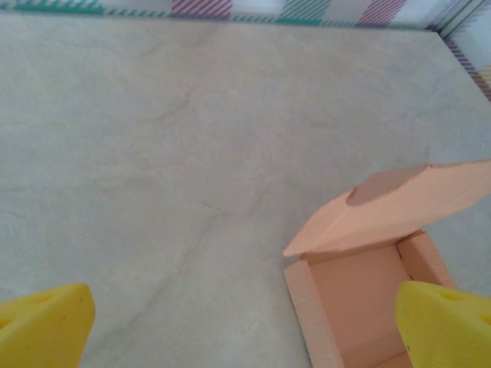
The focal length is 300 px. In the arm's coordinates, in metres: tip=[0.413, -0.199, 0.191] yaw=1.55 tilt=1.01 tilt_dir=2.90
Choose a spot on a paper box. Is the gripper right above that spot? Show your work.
Paper box: pixel (362, 245)
Going straight down, the gripper lands at: (172, 334)
Error right in the picture ~ 0.170 m
Error up in the picture ~ 0.079 m
Picture right, in the arm's axes = (cos(yaw), sin(yaw)) = (cos(1.55), sin(1.55)) = (0.021, 1.000)
Picture up, in the arm's axes = (-sin(yaw), cos(yaw)) = (-1.000, 0.021)
Move = error right * picture right + error up * picture up = 0.170 * (0.021, 1.000) + 0.079 * (-1.000, 0.021) = (-0.075, 0.172) m
Goal = tip + move = (0.413, -0.199) + (-0.075, 0.172) = (0.338, -0.027) m
Distance to move = sqrt((-0.075)**2 + 0.172**2) = 0.188 m
Lined up (within 0.02 m)? 0.188 >= 0.02, so no
